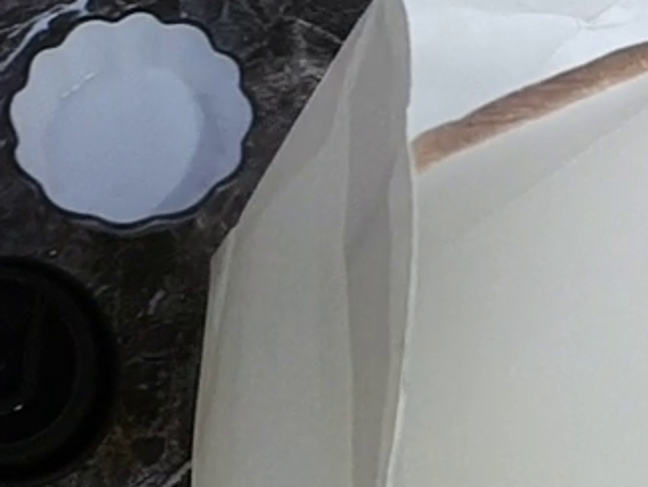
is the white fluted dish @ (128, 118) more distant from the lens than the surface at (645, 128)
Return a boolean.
true
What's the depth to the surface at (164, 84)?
404 mm
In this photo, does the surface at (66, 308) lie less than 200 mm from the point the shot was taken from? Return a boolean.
false
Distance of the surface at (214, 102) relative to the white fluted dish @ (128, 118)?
52 mm
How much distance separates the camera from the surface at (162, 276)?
374 mm
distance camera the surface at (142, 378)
351 mm
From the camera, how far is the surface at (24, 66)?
402 mm
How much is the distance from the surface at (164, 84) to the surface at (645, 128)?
279 mm
